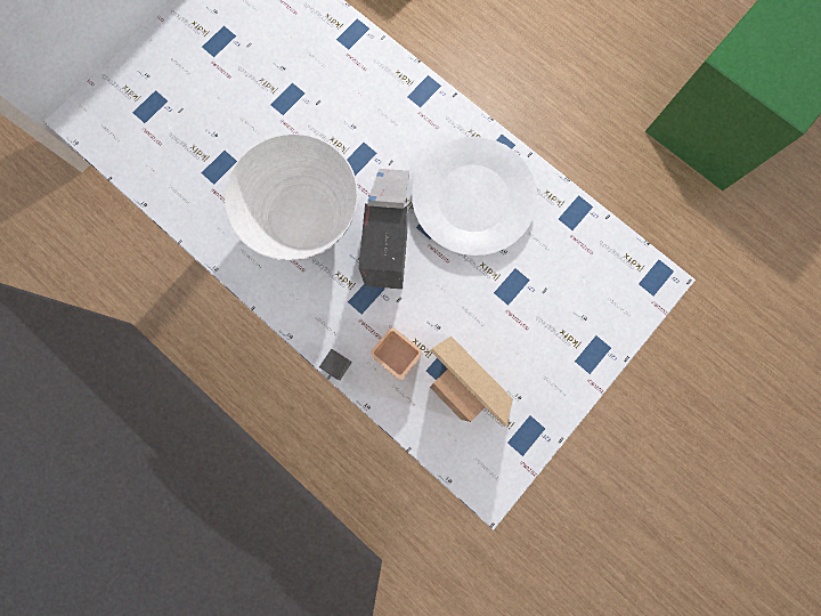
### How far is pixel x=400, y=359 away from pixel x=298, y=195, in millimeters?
365 millimeters

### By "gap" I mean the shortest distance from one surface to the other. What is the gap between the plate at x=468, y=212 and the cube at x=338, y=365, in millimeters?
265 millimeters

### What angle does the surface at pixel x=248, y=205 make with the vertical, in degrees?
27°

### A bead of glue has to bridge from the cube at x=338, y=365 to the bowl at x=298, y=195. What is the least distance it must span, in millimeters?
159 millimeters

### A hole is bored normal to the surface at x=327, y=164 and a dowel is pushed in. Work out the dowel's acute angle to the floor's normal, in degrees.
65°

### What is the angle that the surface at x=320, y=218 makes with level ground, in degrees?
0°

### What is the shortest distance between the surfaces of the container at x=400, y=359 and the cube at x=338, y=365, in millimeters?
38 millimeters

